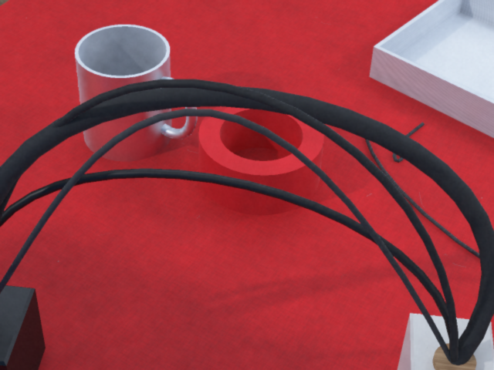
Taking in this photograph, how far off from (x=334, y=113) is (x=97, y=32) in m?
0.384

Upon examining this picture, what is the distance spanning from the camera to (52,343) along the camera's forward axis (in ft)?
2.444

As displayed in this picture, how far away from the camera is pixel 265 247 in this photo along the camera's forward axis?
0.829 metres

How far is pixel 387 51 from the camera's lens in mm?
992

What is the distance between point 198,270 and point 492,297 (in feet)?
0.887

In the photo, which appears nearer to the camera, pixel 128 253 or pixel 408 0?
pixel 128 253

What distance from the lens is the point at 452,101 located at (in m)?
0.964

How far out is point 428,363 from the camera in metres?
0.643

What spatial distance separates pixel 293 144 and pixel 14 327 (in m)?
0.345

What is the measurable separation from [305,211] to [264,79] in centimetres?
20.6

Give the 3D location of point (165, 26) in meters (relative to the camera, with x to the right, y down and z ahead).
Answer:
(-0.092, -0.180, 1.084)

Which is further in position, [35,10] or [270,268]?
[35,10]

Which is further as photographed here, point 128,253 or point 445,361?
point 128,253

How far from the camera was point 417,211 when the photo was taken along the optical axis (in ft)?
2.853

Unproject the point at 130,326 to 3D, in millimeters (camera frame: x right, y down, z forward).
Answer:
(-92, 113, 760)

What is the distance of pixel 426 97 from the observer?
0.985 metres

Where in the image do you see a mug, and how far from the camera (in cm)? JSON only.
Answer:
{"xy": [126, 59], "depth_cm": 93.0}

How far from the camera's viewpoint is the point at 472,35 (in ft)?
3.557
